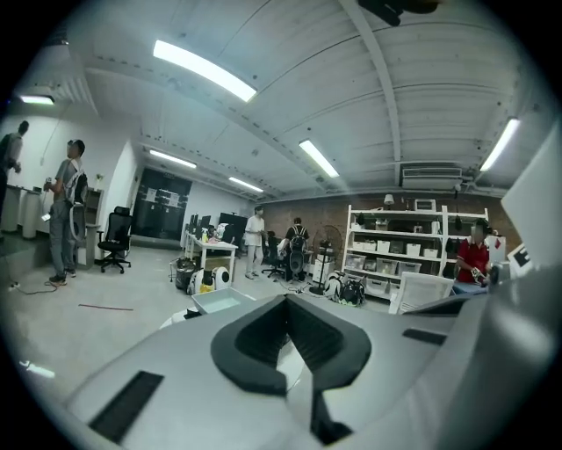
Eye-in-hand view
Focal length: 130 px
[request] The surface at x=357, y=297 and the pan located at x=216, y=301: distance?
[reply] ~2.2m.
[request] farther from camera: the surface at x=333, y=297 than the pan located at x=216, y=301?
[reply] Yes.
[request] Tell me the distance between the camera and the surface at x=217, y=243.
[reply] ~2.1m.
